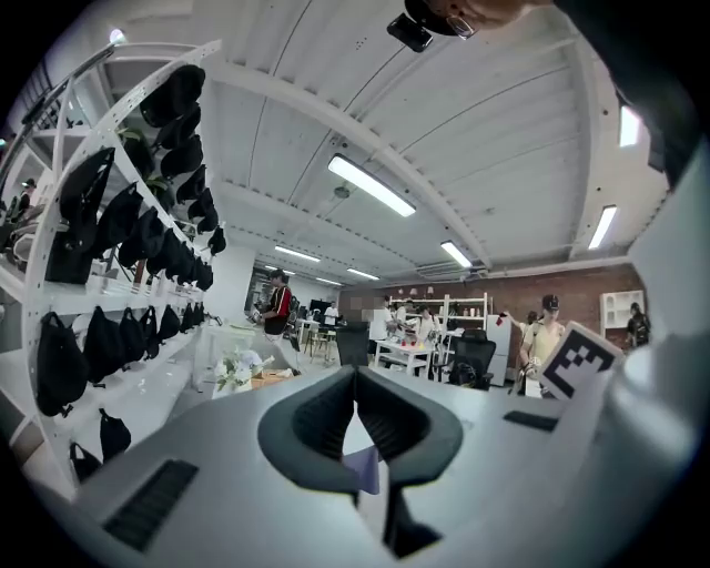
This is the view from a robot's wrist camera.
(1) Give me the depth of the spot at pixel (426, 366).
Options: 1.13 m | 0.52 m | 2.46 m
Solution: 2.46 m
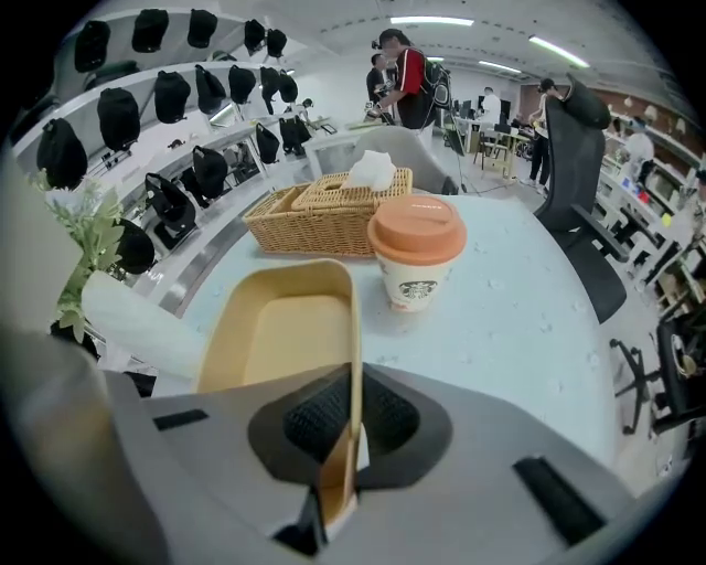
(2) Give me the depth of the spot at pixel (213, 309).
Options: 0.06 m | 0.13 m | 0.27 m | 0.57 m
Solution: 0.27 m
